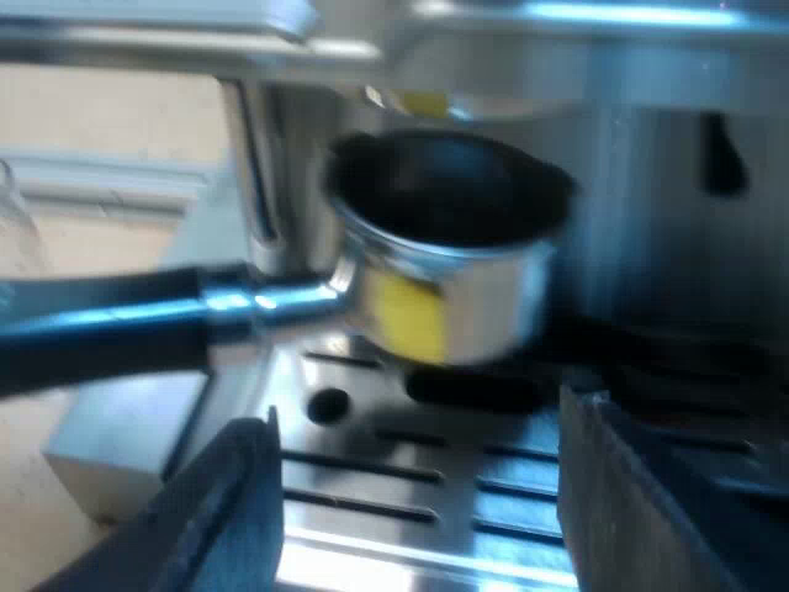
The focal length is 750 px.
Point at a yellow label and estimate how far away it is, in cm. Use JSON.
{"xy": [407, 307], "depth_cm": 20.2}
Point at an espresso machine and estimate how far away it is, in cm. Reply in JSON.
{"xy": [634, 311], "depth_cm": 31.8}
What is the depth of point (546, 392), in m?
0.302
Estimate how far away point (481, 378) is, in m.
0.310
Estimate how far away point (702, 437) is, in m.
0.284
